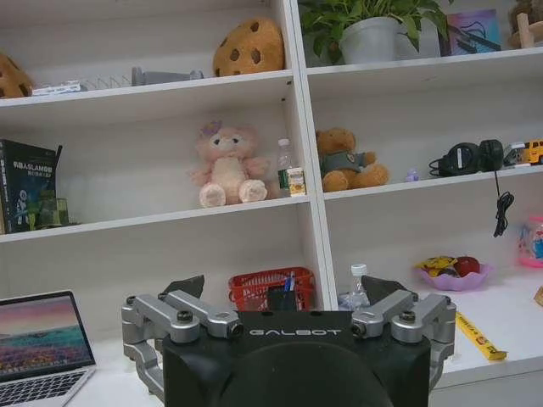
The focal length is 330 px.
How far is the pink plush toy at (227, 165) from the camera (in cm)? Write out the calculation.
Physical size ≈ 18.9 cm
Opposite edges: (205, 163), (267, 169)
Size in the image = sqrt((267 - 205)^2 + (169 - 163)^2) = 62 px
Distance = focal length * physical size / size in the image = 330 * 18.9 / 62 = 100.6 cm
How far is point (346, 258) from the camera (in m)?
1.148
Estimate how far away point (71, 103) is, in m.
0.879
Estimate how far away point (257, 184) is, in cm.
91.1
